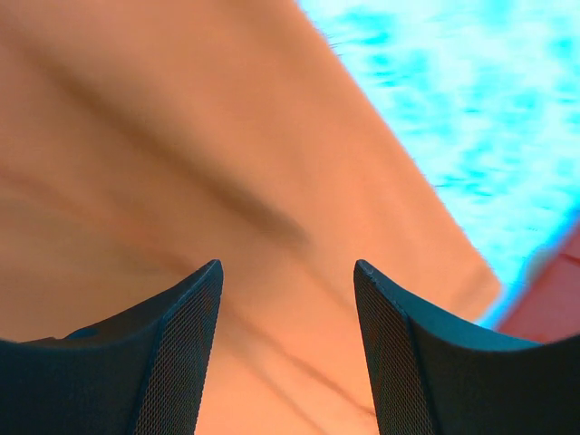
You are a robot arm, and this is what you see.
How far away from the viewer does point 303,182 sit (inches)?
About 7.2 inches
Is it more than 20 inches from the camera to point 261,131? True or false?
False
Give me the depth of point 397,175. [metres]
About 0.211 metres
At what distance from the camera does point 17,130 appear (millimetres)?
About 125 millimetres
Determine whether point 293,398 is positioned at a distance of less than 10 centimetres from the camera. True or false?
False
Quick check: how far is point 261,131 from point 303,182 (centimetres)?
About 3.5 centimetres
